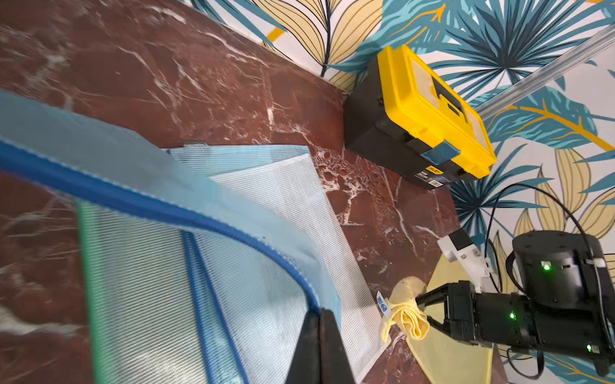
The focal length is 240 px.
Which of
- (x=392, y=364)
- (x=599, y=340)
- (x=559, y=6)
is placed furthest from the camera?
(x=559, y=6)

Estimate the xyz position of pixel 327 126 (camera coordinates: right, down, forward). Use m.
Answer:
(0.046, -0.136, 0.522)

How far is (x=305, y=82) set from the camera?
1.747 ft

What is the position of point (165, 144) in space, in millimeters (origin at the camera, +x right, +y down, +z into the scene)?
(-186, -59, 321)

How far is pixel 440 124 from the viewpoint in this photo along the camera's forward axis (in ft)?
1.45

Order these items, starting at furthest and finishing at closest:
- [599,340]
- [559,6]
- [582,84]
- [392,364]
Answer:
[582,84], [559,6], [392,364], [599,340]

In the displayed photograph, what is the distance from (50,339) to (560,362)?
92.2 centimetres

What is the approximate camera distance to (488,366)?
0.54 metres

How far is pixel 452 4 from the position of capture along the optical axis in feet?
1.56

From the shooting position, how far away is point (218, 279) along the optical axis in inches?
11.76

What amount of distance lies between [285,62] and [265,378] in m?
0.53

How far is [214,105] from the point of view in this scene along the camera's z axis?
0.38 meters

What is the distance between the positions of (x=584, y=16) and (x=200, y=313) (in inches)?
37.30

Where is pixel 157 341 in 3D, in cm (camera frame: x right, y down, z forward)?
(-14.9, 14.0, 24.9)

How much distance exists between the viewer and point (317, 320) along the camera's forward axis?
3.41 inches

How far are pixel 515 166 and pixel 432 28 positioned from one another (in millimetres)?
456

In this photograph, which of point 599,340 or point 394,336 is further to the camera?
point 394,336

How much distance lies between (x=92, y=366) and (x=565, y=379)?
89.2cm

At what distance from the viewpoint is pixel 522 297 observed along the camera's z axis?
28.6cm

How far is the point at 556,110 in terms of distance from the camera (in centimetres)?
60.7

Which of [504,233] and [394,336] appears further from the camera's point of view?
[504,233]

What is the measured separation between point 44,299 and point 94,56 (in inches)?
10.56

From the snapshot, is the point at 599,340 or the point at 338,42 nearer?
the point at 599,340
